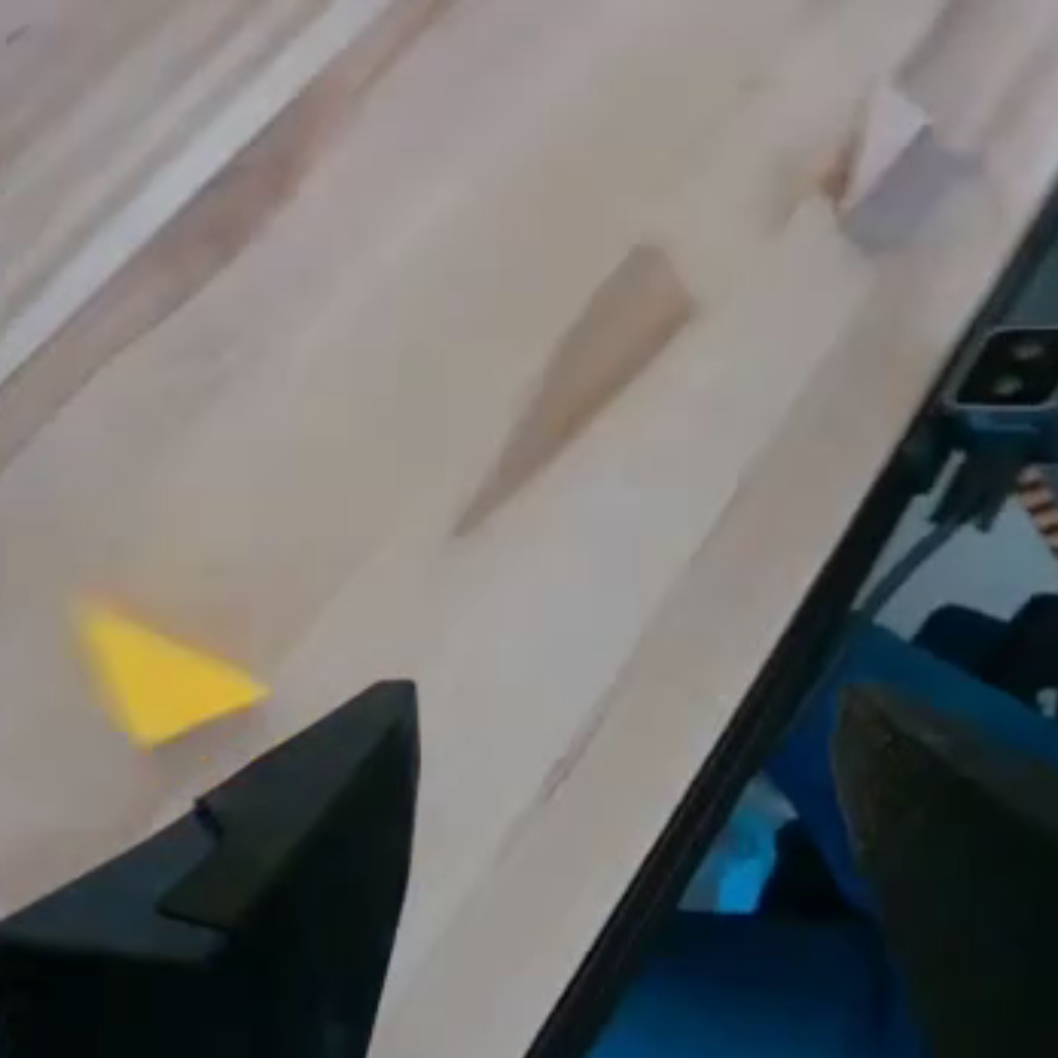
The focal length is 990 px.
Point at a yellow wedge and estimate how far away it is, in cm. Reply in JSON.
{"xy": [163, 672], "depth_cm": 20.1}
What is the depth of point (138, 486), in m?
0.224
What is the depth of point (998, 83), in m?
0.388
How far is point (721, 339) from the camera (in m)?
0.318
